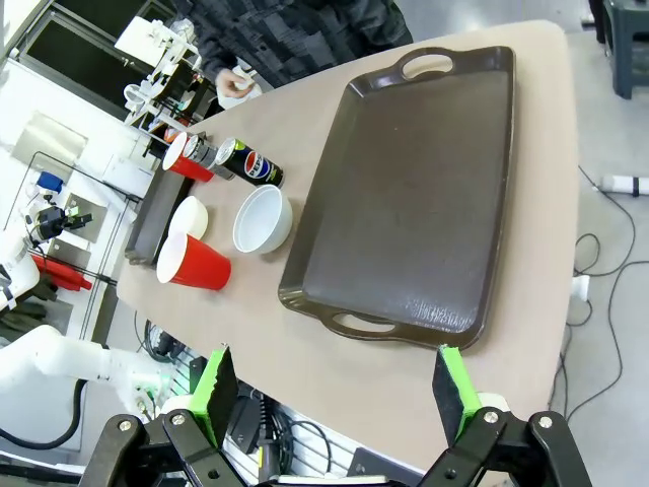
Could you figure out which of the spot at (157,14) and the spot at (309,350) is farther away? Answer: spot at (157,14)
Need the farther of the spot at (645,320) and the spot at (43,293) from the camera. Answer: spot at (43,293)
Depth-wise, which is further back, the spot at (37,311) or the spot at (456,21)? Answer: spot at (37,311)
